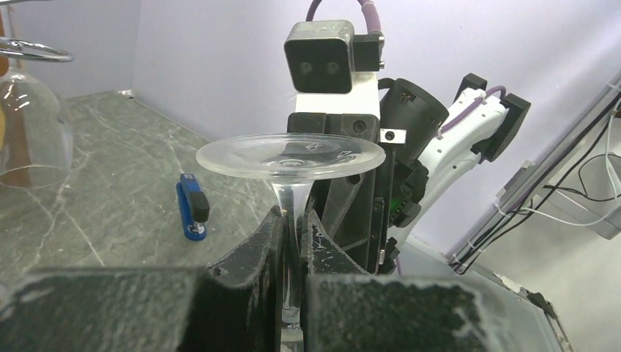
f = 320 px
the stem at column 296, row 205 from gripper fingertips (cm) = 2
